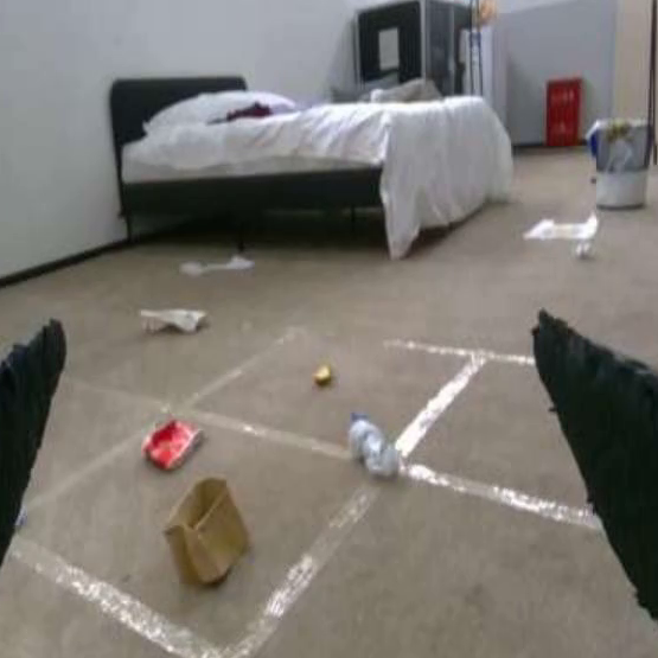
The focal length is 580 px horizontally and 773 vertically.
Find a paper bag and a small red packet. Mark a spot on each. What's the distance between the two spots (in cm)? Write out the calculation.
Paper bag: pixel (205, 530), depth ≈ 94.6 cm
Small red packet: pixel (173, 441), depth ≈ 130.7 cm
Difference across the image ≈ 12.2 cm
Depth difference = 130.7 − 94.6 = 36.1 cm
Total distance = √(difference across the image² + depth difference²) = √(12.2² + 36.1²) = 38.1 cm
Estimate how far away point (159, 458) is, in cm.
126.3
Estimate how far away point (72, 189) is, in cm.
350.6
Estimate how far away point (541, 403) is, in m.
1.323
